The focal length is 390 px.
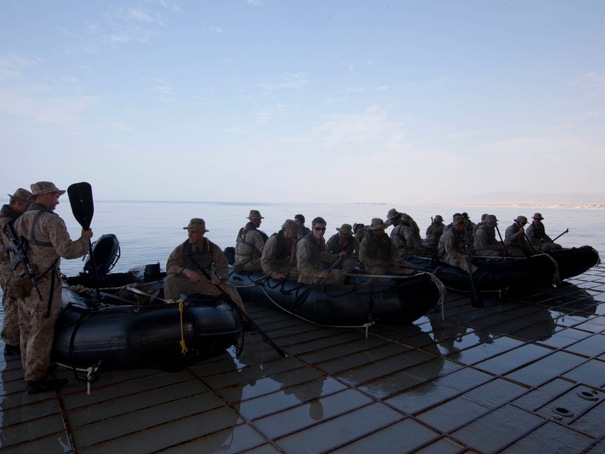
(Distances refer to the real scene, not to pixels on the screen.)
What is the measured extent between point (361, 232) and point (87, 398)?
7.25 m

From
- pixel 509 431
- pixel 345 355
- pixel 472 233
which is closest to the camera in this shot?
pixel 509 431

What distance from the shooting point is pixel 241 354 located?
15.5ft

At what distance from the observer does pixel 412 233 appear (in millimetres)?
9395

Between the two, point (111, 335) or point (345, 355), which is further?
point (345, 355)

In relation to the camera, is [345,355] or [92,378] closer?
[92,378]

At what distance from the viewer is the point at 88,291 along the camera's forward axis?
217 inches

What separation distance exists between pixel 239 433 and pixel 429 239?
893cm

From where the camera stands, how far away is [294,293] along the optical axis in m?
6.00

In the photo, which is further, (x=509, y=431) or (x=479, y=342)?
(x=479, y=342)

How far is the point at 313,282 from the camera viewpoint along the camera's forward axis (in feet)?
19.7

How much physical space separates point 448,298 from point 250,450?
18.5ft

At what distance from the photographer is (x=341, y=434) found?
121 inches

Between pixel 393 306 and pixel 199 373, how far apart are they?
8.59 feet

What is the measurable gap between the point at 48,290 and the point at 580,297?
29.4ft

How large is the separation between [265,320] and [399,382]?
273 centimetres

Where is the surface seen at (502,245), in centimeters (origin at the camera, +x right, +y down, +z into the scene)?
(504, 47, 984)

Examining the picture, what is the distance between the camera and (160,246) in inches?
768

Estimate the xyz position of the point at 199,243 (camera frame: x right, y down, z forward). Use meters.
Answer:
(-1.40, 0.23, 5.27)

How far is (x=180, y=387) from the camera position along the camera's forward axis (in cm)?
385

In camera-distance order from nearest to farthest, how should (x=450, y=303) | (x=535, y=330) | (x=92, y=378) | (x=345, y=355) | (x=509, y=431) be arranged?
(x=509, y=431)
(x=92, y=378)
(x=345, y=355)
(x=535, y=330)
(x=450, y=303)

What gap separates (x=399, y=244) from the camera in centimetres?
944

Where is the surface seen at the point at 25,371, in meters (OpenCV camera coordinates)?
(-2.71, 1.42, 3.76)
